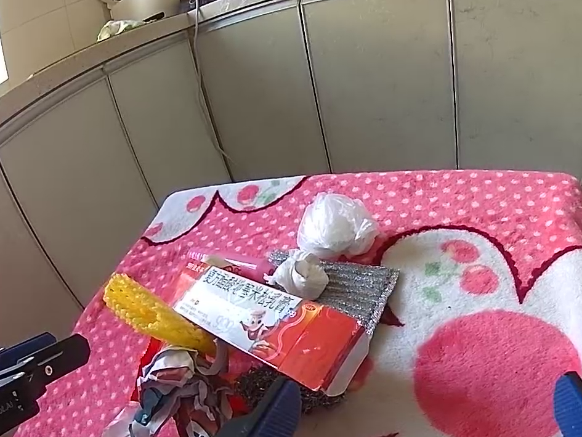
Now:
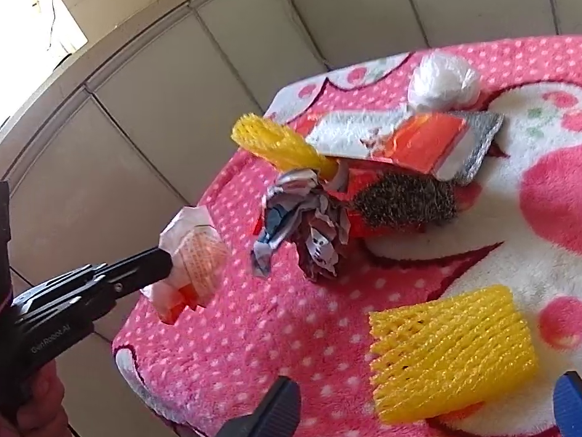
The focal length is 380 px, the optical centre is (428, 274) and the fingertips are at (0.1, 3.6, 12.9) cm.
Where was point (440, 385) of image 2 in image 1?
out of view
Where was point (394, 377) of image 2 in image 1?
out of view
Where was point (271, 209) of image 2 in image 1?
[147, 390]
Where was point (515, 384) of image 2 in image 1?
out of view
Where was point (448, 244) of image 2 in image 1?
[338, 432]
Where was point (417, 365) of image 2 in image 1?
out of view
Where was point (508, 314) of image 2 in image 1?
out of view
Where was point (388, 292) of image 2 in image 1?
out of view
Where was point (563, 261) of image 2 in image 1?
out of view
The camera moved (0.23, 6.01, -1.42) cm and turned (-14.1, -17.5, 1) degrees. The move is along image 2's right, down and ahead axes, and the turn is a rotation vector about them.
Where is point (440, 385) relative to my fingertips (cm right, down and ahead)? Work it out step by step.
Match in image 1: out of view, so can't triangulate
Depth by eye ~ 16.4 cm
Right of the camera = (x - centre x) * depth / focal length = (440 - 428) * 16.4 / 380 = 0.5 cm
Down from the camera = (y - centre y) * depth / focal length = (385 - 274) * 16.4 / 380 = 4.8 cm
Offset = (right, down, depth) - fingertips = (0.5, 4.8, 16.4) - (0.1, 3.6, 12.9) = (0.4, 1.2, 3.5) cm
Between the fingers? no
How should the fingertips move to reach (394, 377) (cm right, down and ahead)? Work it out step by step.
Match in image 1: out of view, so can't triangulate
Depth by eye ~ 16.7 cm
Right of the camera = (x - centre x) * depth / focal length = (394 - 428) * 16.7 / 380 = -1.5 cm
Down from the camera = (y - centre y) * depth / focal length = (377 - 274) * 16.7 / 380 = 4.5 cm
Offset = (right, down, depth) - fingertips = (-1.5, 4.5, 16.7) - (0.1, 3.6, 12.9) = (-1.6, 0.9, 3.8) cm
Between the fingers? no
